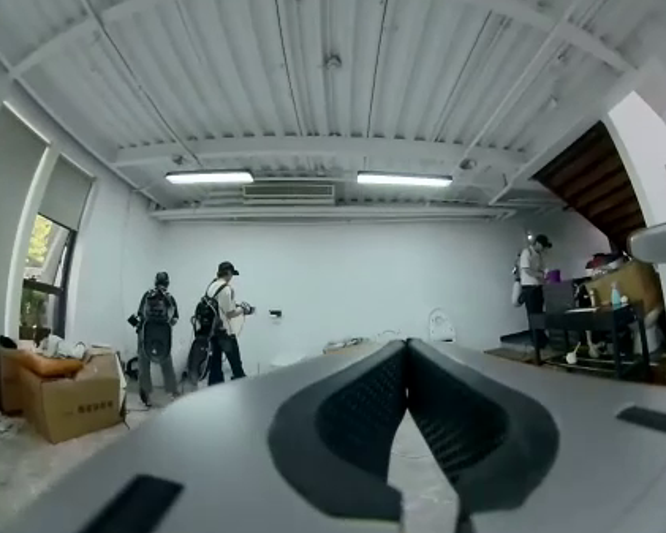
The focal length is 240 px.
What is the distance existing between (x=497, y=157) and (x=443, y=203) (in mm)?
1451

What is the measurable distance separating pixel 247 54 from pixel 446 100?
5.756 ft

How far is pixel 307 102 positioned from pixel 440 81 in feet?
3.96

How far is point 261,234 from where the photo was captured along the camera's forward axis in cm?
384.6

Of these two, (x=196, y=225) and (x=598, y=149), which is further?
(x=196, y=225)

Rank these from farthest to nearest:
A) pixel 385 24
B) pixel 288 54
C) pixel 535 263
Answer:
pixel 535 263, pixel 288 54, pixel 385 24

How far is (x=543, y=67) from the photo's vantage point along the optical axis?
1.01 metres

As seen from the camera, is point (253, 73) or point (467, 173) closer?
point (253, 73)

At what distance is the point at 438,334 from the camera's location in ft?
10.72

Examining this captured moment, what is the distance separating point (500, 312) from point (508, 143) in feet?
9.00

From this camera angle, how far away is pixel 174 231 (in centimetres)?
392.4

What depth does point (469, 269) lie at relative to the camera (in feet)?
11.56

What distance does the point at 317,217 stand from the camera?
12.580 feet

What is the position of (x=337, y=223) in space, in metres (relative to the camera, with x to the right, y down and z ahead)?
(0.063, -0.677, 3.810)

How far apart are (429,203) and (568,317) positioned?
2709 millimetres

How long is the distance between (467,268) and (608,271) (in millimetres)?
2164

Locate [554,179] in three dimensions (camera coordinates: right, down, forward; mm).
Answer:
(3040, -1141, 2245)

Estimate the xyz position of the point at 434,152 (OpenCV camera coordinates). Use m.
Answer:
(1.065, -1.238, 2.228)

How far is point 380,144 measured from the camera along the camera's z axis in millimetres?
2274

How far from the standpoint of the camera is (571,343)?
1845 mm

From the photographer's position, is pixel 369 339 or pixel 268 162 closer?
pixel 268 162

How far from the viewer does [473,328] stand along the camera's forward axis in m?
3.35

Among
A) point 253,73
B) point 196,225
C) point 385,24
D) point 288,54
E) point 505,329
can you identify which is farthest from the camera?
point 196,225
